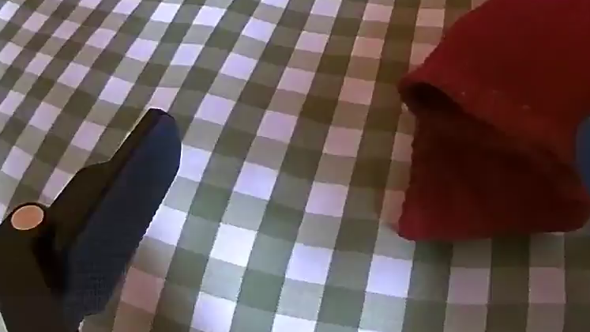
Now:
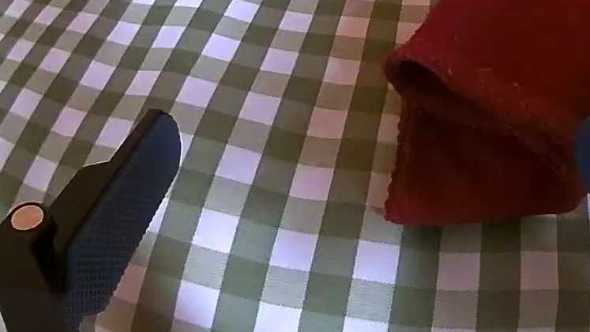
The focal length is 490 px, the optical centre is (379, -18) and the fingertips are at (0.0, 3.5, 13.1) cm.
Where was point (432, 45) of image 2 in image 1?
[445, 68]
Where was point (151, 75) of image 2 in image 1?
[169, 92]
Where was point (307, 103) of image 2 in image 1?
[323, 121]
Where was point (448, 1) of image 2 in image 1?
[461, 25]
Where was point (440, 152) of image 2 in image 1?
[452, 170]
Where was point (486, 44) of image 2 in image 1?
[497, 67]
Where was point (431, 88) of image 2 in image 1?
[444, 109]
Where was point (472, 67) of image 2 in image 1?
[484, 89]
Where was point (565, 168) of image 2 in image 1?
[573, 186]
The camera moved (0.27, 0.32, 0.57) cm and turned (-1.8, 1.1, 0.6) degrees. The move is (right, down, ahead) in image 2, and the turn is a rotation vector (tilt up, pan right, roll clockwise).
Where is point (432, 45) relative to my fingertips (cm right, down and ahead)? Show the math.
Same point in image 1: (445, 68)
Lens distortion: small
Corrected for the turn = (445, 68) rotated by (1.8, -1.1, -0.6) degrees = (436, 51)
Shift in y = 51 − 45 = 6 px, too small to triangulate
Estimated depth ≈ 16.0 cm
Right of the camera = (x − centre x) × depth / focal length = (432 − 379) × 16.0 / 490 = 1.7 cm
Down from the camera = (y − centre y) × depth / focal length = (45 − (-18)) × 16.0 / 490 = 2.1 cm
Offset = (right, down, depth) − fingertips = (1.7, 2.1, 16.0) − (0.0, 3.5, 13.1) = (1.7, -1.4, 2.9) cm
Would the fingertips close on that exact spot? no
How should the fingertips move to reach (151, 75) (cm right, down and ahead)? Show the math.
Same point in image 1: (169, 92)
Lens distortion: too large to triangulate
Estimated depth ≈ 20.0 cm
Right of the camera ≈ -10.2 cm
Down from the camera ≈ 4.2 cm
Offset = (right, down, depth) − fingertips = (-10.2, 4.2, 20.0) − (0.0, 3.5, 13.1) = (-10.2, 0.7, 6.9) cm
Would the fingertips close on that exact spot? no
